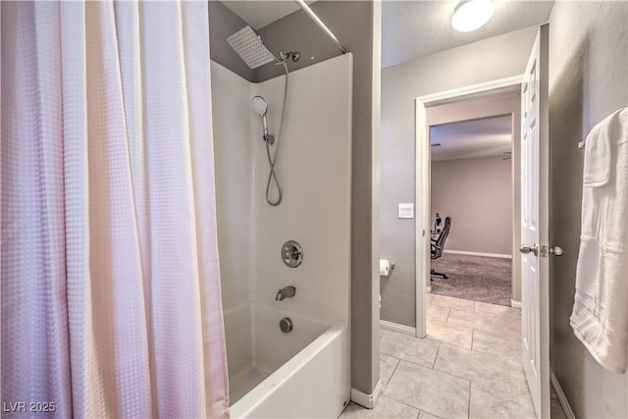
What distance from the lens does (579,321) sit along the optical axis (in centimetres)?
100

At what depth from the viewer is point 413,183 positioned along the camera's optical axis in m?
2.26

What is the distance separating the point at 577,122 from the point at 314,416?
1.91 metres

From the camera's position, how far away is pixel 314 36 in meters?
1.65

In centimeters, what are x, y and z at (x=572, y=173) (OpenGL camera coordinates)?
(134, 19, -134)

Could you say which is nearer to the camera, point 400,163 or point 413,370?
point 413,370

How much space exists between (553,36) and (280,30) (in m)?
1.79

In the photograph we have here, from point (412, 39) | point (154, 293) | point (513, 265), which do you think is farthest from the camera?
point (513, 265)

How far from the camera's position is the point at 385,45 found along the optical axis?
83.3 inches

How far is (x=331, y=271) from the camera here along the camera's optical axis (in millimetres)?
1535

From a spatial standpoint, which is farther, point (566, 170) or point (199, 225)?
point (566, 170)

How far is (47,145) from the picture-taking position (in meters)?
0.44

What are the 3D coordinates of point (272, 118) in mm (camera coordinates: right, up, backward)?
(-289, 632, -1781)

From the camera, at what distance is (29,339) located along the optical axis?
42 centimetres

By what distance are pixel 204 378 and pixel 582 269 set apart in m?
1.36

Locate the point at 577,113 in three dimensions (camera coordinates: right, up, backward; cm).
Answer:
(131, 48, -128)

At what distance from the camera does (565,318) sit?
56.6 inches

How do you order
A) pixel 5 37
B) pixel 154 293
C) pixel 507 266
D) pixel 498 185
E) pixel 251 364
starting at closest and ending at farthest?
1. pixel 5 37
2. pixel 154 293
3. pixel 251 364
4. pixel 507 266
5. pixel 498 185

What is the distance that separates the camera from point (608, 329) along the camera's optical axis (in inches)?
32.3

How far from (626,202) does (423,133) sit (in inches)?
63.0

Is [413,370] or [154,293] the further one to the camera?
[413,370]

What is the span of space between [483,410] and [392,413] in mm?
504

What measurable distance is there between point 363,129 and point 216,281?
1.16 metres
